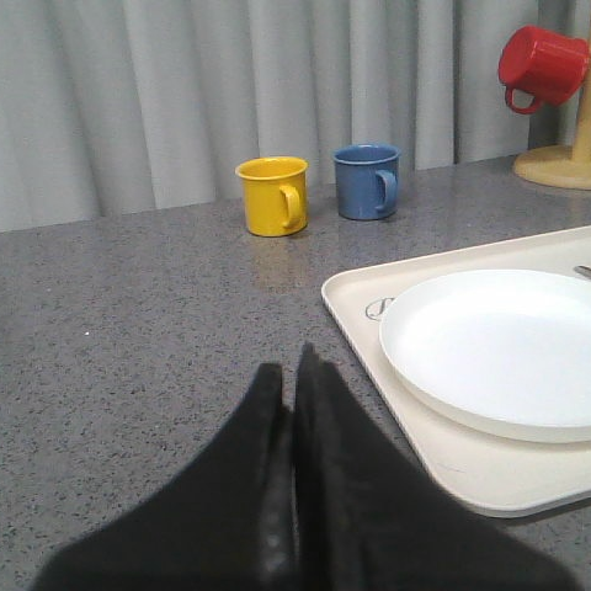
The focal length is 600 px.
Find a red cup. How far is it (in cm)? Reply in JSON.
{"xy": [543, 62], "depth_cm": 65.0}
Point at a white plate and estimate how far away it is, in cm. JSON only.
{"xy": [533, 356], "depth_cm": 40.5}
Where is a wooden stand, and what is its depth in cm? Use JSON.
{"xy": [585, 165], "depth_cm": 73.2}
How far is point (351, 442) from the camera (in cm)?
8.8
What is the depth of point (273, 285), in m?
0.540
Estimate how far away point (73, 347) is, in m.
0.470
